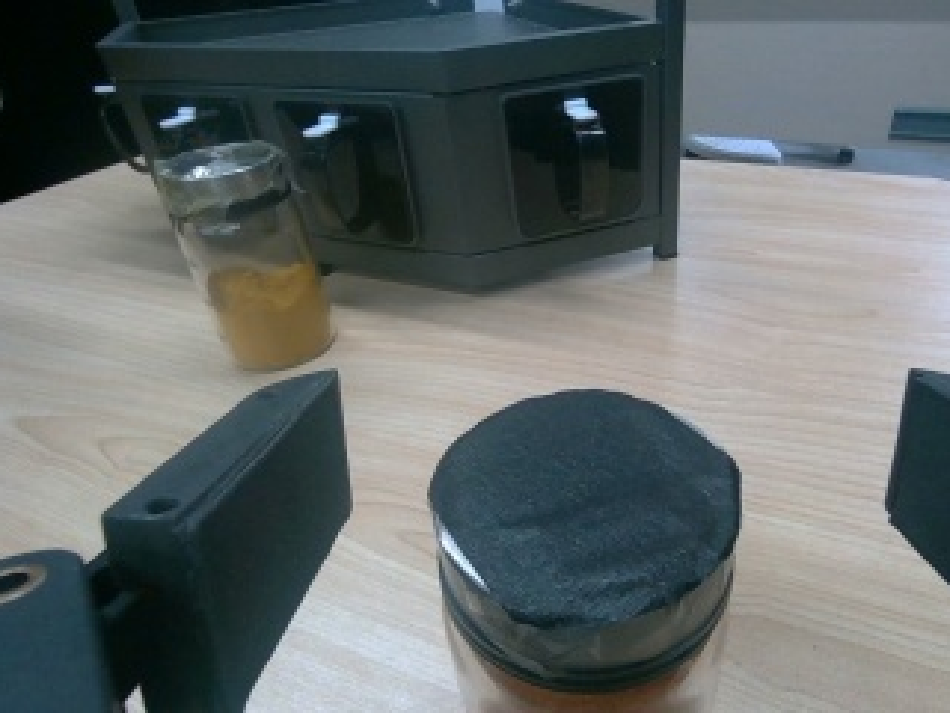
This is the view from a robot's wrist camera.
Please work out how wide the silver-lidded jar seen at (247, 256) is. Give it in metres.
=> 0.064
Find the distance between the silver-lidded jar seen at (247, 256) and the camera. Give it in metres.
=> 0.363
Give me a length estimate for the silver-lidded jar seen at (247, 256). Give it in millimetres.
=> 133
